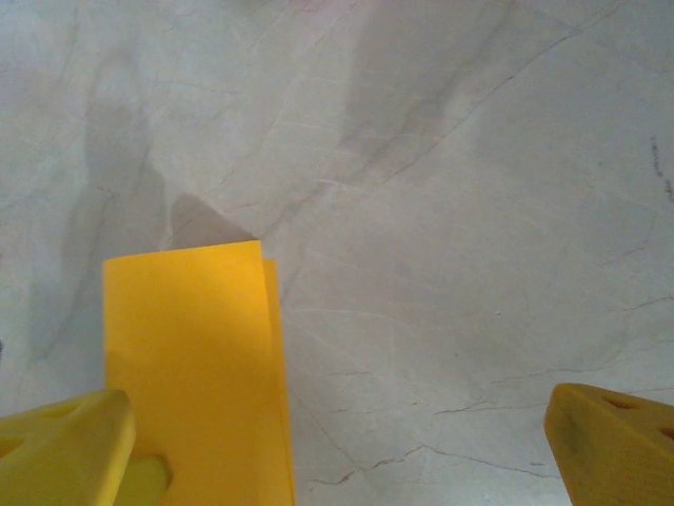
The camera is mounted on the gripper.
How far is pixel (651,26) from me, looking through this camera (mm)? That's 126mm.
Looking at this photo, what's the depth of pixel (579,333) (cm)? 13.9cm, roughly.
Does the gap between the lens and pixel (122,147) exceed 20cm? yes
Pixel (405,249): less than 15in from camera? yes
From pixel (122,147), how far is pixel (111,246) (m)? Roughly 0.070m in a straight line.
